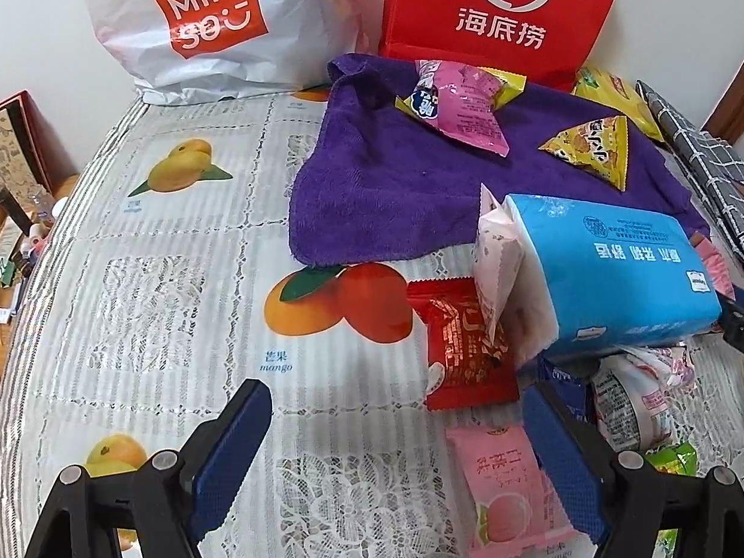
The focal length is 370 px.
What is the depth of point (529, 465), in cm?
14.1
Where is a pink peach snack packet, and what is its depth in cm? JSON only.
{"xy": [521, 514], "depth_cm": 12.8}
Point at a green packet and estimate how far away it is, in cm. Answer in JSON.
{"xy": [677, 460], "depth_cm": 10.7}
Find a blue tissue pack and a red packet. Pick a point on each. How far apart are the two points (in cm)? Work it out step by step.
Blue tissue pack: pixel (604, 277), depth ≈ 16.4 cm
Red packet: pixel (471, 368), depth ≈ 17.2 cm
Difference across the image ≈ 8.2 cm
Depth difference = 17.2 - 16.4 = 0.8 cm
Straight-line distance = sqrt(difference across the image^2 + depth difference^2) = sqrt(8.2^2 + 0.8^2) = 8.2 cm
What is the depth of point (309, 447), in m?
0.16
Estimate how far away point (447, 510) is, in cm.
14.7
